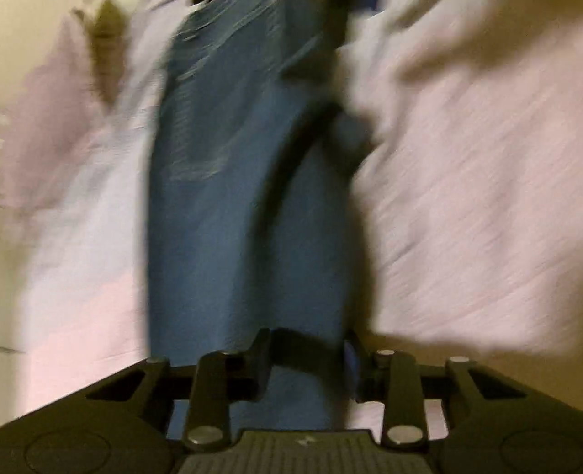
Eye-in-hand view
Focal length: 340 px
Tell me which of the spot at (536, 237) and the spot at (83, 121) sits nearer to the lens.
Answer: The spot at (536, 237).
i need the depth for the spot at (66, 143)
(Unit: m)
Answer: 0.629 m.
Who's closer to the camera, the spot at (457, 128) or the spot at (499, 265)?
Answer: The spot at (499, 265).
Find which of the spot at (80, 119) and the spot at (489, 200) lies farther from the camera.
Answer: The spot at (80, 119).
